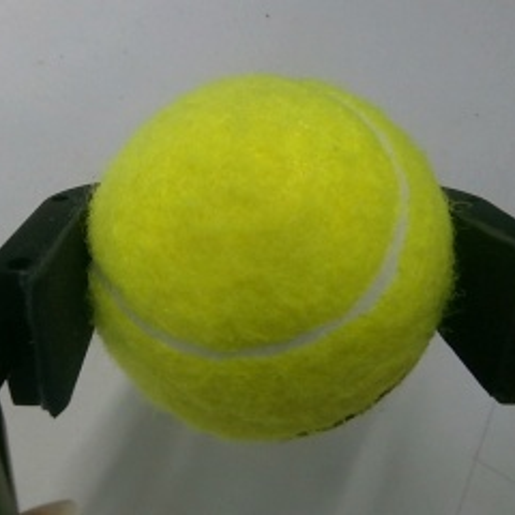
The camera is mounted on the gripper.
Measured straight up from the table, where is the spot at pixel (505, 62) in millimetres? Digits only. 0
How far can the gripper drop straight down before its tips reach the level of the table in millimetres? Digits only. 51
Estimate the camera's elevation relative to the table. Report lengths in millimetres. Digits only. 145
